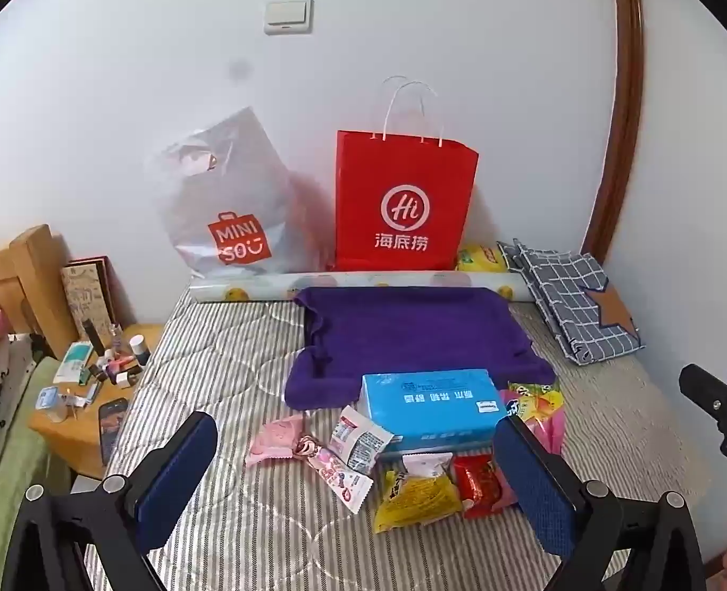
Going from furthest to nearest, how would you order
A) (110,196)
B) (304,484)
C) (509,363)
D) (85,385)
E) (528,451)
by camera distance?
(110,196) > (85,385) > (509,363) > (304,484) > (528,451)

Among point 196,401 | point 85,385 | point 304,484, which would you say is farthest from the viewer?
point 85,385

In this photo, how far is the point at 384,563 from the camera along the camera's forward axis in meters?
0.22

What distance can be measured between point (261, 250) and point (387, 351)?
26.0 centimetres

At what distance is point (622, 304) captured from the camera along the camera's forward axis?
575 mm

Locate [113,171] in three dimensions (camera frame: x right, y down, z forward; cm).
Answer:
(-54.3, -28.9, 52.7)

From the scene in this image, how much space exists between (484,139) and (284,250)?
1.547ft

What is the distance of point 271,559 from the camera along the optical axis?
21.6cm

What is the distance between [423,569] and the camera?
219 millimetres

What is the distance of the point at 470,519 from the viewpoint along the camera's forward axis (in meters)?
0.26

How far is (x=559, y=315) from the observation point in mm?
507

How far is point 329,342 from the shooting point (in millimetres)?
470

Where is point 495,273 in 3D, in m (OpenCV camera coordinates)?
(0.265, -0.048, 0.618)

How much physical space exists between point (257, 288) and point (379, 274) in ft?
0.69

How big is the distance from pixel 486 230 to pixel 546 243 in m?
0.19

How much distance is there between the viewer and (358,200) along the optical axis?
53.5 centimetres

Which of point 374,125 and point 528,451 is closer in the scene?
point 528,451

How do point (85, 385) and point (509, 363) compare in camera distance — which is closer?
point (509, 363)

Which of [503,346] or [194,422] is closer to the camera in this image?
[194,422]

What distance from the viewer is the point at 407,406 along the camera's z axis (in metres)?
0.32

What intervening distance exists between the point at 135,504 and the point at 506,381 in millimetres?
443

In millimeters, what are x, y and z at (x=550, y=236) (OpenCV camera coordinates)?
(486, -161, 748)

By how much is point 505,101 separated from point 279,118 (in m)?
0.46
